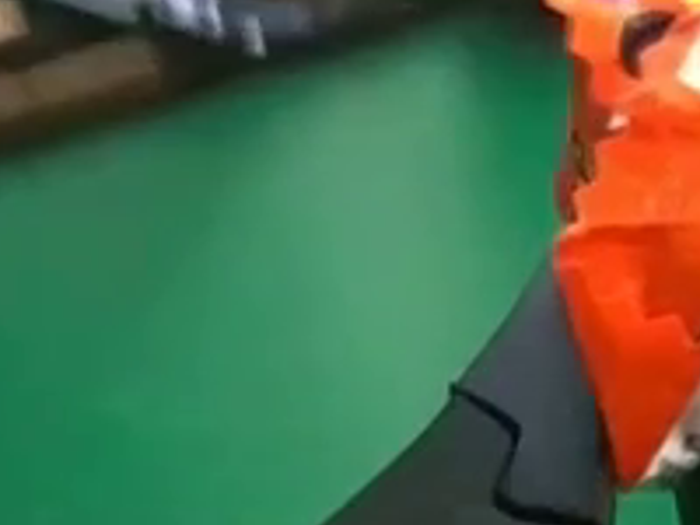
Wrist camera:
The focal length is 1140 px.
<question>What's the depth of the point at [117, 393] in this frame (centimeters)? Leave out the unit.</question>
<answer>48.3</answer>
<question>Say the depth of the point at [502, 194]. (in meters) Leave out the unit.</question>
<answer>0.484</answer>
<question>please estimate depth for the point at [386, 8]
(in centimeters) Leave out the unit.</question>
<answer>54.3</answer>
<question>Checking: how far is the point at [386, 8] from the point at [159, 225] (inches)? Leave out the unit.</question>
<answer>5.7</answer>
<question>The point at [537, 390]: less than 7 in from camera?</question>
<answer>yes</answer>
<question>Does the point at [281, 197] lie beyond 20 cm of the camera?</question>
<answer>yes</answer>
